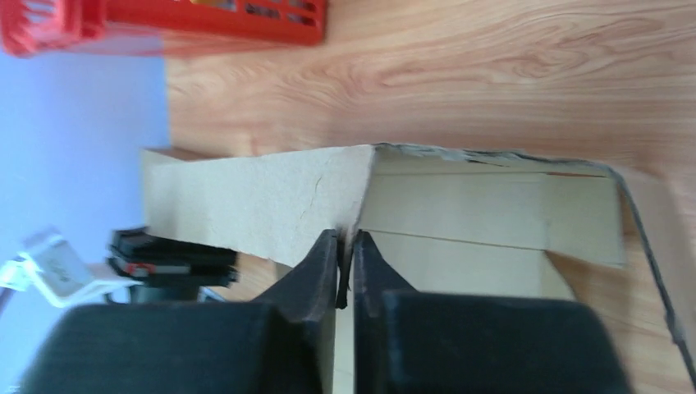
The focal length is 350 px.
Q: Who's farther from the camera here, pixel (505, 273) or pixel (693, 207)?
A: Pixel (505, 273).
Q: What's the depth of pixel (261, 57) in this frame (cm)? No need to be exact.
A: 48cm.
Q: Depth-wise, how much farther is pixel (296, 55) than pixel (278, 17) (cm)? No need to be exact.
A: 9cm.
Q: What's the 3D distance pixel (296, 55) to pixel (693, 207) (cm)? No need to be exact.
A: 39cm.
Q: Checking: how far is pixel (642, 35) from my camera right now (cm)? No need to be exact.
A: 21cm.
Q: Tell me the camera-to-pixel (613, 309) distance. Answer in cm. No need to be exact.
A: 24cm.
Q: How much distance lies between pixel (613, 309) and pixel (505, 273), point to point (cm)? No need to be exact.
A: 7cm.
